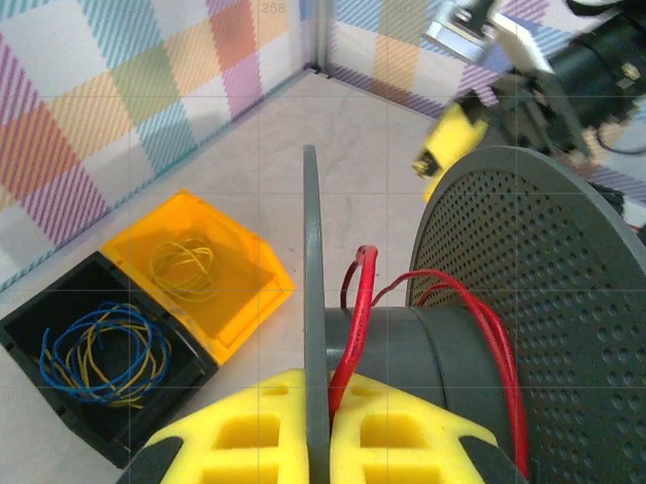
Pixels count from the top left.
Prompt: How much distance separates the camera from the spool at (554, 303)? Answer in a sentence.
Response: The depth is 10.5 cm.

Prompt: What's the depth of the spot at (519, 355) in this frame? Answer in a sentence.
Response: It's 12.0 cm away.

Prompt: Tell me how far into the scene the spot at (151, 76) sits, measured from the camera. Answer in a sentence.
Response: The camera is 54.9 cm from the spot at (151, 76).

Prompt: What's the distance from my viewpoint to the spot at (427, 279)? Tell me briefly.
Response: Roughly 19.2 cm.

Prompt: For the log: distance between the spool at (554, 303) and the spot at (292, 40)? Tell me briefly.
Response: Around 77.6 cm, point to point.

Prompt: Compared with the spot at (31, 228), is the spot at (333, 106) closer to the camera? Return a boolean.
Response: False

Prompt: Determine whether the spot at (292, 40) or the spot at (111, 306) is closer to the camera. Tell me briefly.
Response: Looks like the spot at (111, 306).

